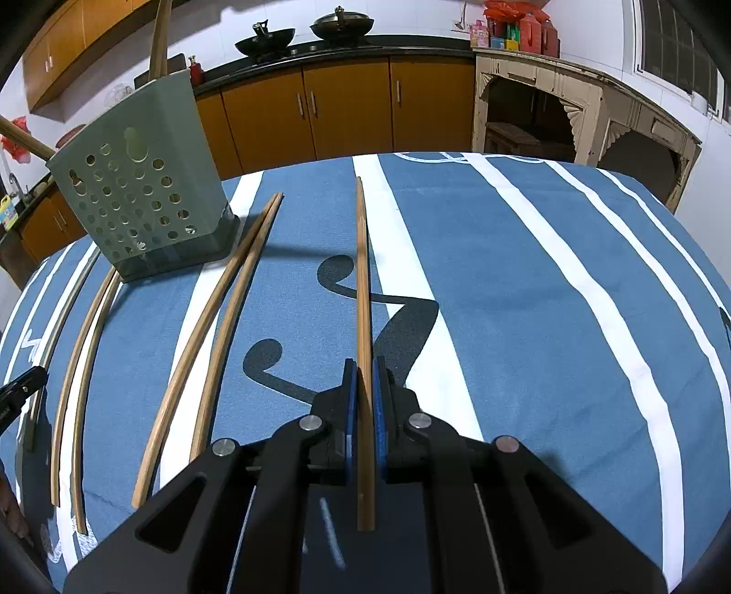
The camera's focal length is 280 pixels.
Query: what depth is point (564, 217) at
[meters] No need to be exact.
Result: Estimated at 0.21 m.
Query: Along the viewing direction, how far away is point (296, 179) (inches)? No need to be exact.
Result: 11 in.
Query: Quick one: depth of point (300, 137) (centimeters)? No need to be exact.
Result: I'd say 115 cm.
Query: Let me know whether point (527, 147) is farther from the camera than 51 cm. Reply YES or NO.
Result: YES
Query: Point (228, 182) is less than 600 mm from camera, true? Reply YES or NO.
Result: YES
